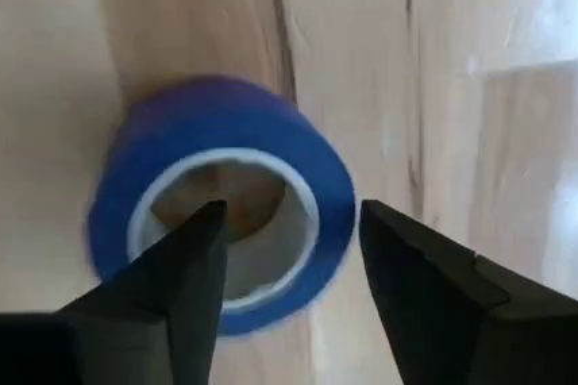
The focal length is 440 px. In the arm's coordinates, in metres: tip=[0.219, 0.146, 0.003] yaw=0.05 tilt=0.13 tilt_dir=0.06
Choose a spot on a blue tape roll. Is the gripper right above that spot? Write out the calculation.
Blue tape roll: at (215, 112)
Where the gripper would land: (302, 216)
Error right in the image ≈ -0.021 m
Error up in the image ≈ 0.031 m
Image right, in the arm's axes = (cos(yaw), sin(yaw)) = (cos(0.05), sin(0.05)) = (0.999, 0.050)
Image up, in the arm's axes = (-sin(yaw), cos(yaw)) = (-0.050, 0.999)
Move = error right * image right + error up * image up = -0.021 * (0.999, 0.050) + 0.031 * (-0.050, 0.999) = (-0.023, 0.030) m
New position = tip + move = (0.219, 0.146) + (-0.023, 0.030) = (0.196, 0.176) m
Distance to move = sqrt((-0.023)^2 + 0.030^2) = 0.038 m
Lined up (within 0.02 m)? 0.038 >= 0.02, so no
